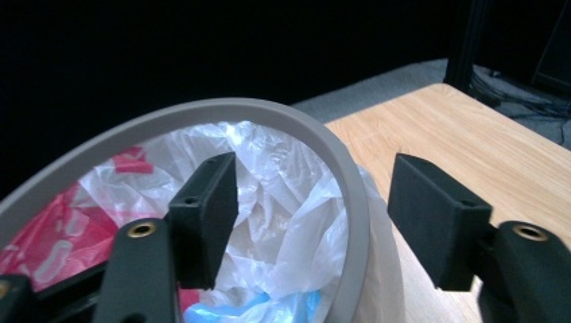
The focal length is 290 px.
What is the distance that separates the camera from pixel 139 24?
99.6 centimetres

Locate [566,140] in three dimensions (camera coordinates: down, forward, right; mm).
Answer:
(-85, 1206, 1166)

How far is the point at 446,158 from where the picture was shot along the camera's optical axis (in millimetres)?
469

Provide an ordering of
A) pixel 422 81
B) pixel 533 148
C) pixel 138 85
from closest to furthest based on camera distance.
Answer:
pixel 533 148, pixel 138 85, pixel 422 81

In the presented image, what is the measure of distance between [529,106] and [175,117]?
5.520 ft

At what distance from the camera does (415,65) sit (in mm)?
1700

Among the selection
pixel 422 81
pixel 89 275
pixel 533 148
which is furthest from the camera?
pixel 422 81

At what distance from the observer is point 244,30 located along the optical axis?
3.763 ft

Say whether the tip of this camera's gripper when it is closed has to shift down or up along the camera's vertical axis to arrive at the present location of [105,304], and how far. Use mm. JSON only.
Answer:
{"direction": "down", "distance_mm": 17}

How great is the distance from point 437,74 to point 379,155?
4.418 ft

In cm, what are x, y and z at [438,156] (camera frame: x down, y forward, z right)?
(-0.7, 47.5, 25.0)

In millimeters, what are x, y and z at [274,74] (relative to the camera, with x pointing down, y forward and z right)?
(-389, 1319, -49)

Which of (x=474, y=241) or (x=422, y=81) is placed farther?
(x=422, y=81)

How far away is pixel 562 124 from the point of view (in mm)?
1268

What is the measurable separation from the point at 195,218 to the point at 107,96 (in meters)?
1.23

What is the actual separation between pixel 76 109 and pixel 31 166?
0.30 metres

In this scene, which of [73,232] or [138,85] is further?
[138,85]

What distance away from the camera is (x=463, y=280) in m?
0.07

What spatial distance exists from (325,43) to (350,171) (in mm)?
1299

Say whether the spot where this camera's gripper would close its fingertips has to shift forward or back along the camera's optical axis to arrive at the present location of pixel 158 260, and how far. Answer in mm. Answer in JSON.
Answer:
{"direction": "back", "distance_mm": 56}

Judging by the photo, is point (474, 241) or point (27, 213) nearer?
point (474, 241)

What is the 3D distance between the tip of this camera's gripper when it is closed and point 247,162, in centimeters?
10.4

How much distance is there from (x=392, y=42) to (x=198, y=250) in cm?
160.5

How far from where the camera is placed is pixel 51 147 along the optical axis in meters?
1.11

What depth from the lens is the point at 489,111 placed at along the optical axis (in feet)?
1.75

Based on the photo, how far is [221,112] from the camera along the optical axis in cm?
21.1

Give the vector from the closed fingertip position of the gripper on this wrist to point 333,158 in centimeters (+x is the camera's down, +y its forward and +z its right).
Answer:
(-0.8, 4.7, 1.7)
